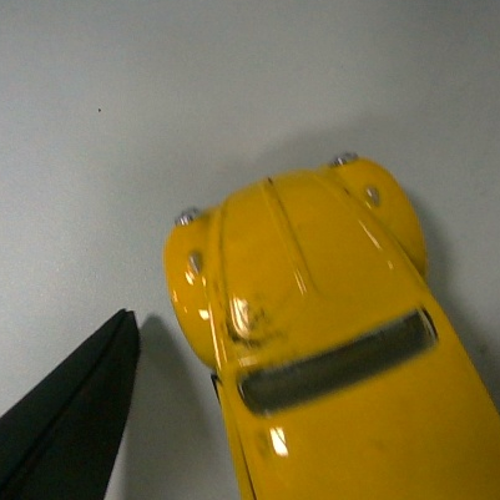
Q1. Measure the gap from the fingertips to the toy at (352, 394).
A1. ~27 millimetres

